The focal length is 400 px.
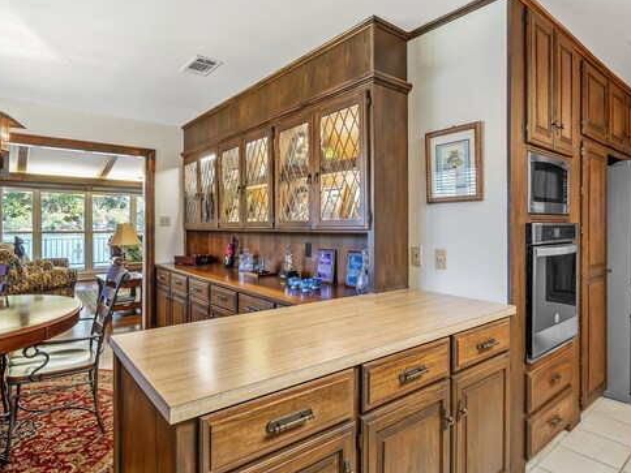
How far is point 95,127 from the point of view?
418 centimetres

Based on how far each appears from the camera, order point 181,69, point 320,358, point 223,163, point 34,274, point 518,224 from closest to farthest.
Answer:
point 320,358 → point 518,224 → point 181,69 → point 223,163 → point 34,274

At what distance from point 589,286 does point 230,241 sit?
320 cm

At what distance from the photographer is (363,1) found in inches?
81.7

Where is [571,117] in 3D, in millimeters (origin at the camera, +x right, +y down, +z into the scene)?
(1594, -739, 2428)

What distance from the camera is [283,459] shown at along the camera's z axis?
43.6 inches

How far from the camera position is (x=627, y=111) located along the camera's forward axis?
129 inches

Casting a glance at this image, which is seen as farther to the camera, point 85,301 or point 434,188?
point 85,301

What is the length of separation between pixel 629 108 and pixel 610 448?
106 inches

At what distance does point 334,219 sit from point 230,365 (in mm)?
1485

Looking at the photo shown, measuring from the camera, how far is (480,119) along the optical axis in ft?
6.76

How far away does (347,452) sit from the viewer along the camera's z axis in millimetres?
1255

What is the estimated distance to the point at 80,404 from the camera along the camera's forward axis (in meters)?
2.86

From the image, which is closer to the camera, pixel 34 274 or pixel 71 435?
pixel 71 435

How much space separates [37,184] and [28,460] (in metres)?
8.17

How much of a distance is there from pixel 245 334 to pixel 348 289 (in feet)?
4.18

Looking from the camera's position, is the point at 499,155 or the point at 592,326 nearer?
the point at 499,155

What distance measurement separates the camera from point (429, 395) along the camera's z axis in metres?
1.51

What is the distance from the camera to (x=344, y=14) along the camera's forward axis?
2.20 metres

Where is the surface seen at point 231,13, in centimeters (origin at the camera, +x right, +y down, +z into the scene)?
(-47, -126, 222)

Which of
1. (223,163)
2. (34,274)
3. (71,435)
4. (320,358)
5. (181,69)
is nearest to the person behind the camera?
(320,358)

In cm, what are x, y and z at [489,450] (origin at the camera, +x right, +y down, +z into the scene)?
(79, 97, 181)

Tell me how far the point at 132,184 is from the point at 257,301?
8372mm
